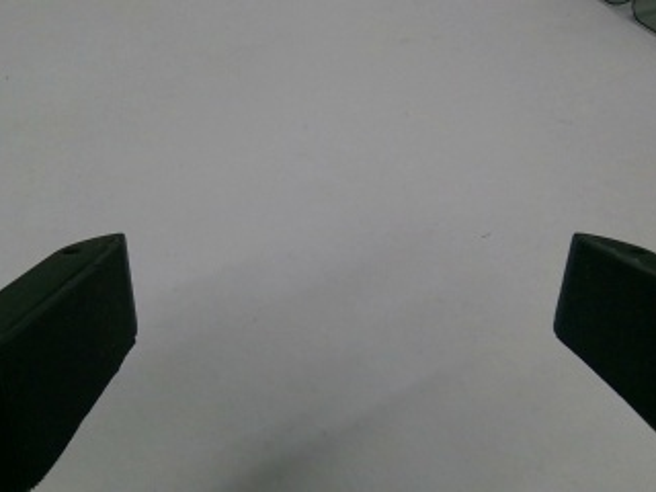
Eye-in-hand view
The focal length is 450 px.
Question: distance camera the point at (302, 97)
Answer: 8.9 inches

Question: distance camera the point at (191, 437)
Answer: 5.1 inches

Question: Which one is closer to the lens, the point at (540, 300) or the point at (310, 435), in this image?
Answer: The point at (310, 435)

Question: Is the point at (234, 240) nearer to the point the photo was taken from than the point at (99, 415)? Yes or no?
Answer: No

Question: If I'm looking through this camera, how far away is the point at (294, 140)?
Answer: 8.2 inches

